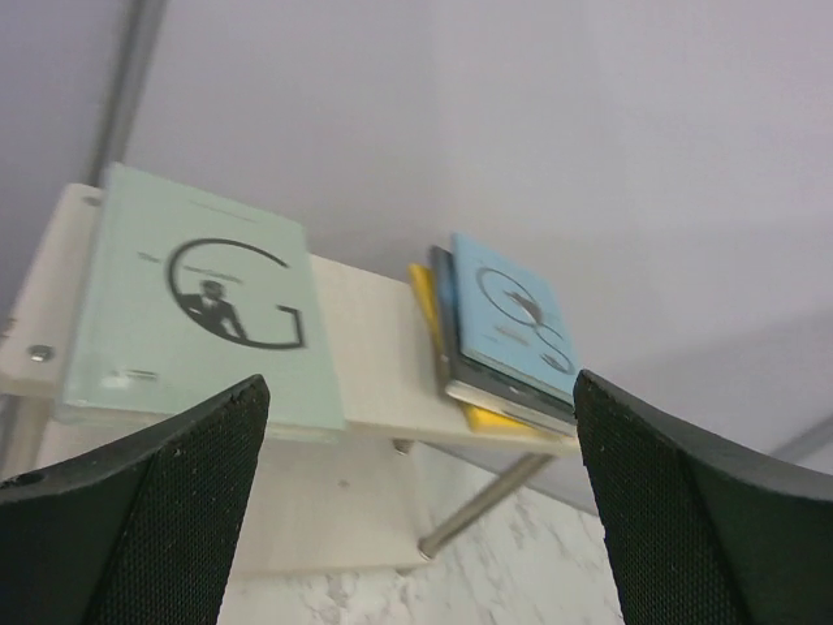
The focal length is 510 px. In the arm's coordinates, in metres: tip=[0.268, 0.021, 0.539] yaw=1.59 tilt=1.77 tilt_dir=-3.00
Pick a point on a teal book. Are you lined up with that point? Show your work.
Teal book: at (201, 300)
Spot straight below the gripper: (252, 579)
Gap right in the image ≈ -0.077 m
Gap up in the image ≈ 0.152 m
Image right, in the arm's axes = (cos(yaw), sin(yaw)) = (cos(1.59), sin(1.59)) = (-0.019, 1.000)
Image up, in the arm's axes = (-sin(yaw), cos(yaw)) = (-1.000, -0.019)
Move = gap right × image right + gap up × image up = -0.077 × (-0.019, 1.000) + 0.152 × (-1.000, -0.019) = (-0.151, -0.080) m
Target = tip + move = (0.268, 0.021) + (-0.151, -0.080) = (0.117, -0.059) m
Distance to move = √((-0.151)² + (-0.080)²) = 0.171 m
Lined up (within 0.02 m)? 0.171 ≥ 0.02, so no
